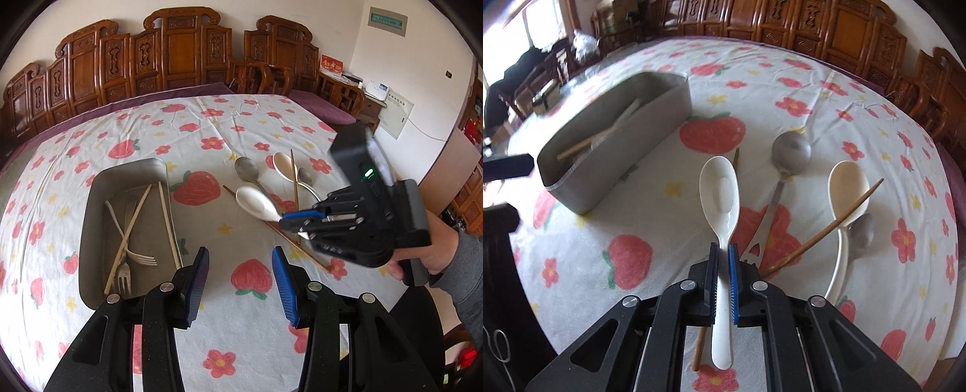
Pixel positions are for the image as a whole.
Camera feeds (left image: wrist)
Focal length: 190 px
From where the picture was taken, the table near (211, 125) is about 43.9 cm away.
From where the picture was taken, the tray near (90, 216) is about 18.6 cm away.
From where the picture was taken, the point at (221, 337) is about 16.2 cm away.
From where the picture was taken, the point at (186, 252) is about 22.3 cm away.
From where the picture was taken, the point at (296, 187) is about 30.6 cm away.
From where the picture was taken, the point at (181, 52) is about 86.8 cm away.
